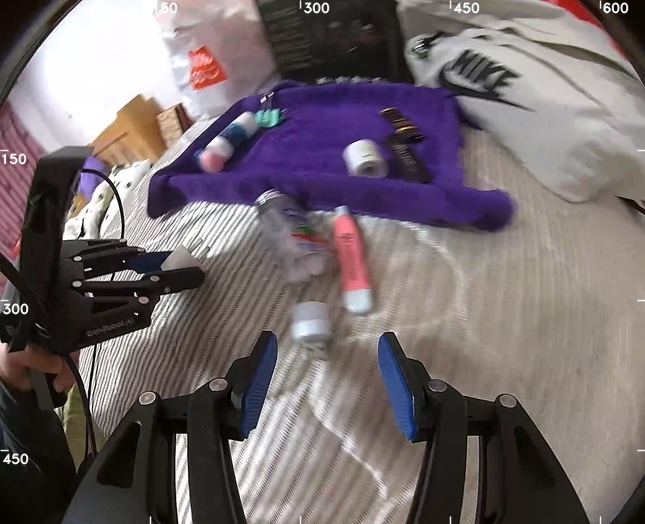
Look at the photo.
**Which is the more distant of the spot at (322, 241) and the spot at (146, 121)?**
The spot at (146, 121).

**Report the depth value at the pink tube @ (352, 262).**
~167 millimetres.

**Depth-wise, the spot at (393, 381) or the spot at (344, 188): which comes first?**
The spot at (393, 381).

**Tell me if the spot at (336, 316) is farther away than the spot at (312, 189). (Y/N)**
N.

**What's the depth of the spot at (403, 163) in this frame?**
~197 millimetres.

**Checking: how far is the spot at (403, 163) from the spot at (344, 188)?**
~69 millimetres.

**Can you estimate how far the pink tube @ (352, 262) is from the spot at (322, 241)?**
~25 millimetres.

